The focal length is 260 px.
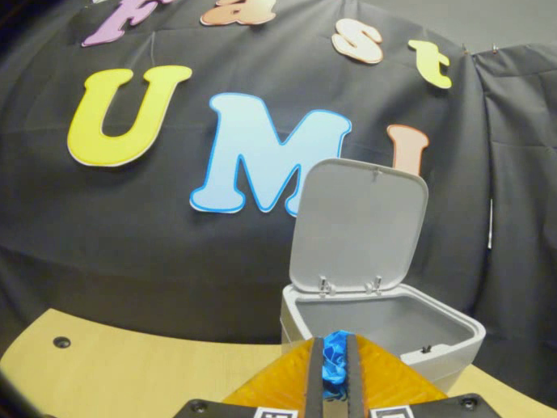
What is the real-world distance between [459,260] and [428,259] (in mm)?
142

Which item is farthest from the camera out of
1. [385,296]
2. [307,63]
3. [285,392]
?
[307,63]

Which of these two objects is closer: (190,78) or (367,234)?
(367,234)

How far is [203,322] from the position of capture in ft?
2.056

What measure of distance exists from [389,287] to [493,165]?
90.6 cm

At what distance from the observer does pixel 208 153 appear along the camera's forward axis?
2.074 ft

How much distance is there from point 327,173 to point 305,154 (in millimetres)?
351

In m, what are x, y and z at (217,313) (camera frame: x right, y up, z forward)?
(-0.177, -0.311, 0.634)

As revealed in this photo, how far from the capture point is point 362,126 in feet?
2.463

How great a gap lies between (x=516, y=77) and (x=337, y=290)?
56.66 inches

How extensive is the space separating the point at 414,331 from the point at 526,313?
2.160 ft

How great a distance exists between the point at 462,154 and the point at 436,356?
985 mm

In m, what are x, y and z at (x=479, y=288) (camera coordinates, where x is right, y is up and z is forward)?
(0.770, -0.349, 0.736)

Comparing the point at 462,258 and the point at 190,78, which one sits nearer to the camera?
the point at 190,78

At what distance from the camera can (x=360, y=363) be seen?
9.4 centimetres

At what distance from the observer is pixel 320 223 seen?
14.49 inches

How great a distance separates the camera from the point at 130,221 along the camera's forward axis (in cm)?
58.7

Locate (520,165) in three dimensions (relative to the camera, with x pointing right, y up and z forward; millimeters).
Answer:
(946, 228, 685)

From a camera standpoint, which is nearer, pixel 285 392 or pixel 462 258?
pixel 285 392

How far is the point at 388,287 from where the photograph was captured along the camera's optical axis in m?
0.393

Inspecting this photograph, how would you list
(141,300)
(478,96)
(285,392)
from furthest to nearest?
(478,96)
(141,300)
(285,392)

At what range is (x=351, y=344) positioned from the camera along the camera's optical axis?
0.376 ft

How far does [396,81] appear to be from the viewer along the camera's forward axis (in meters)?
0.797
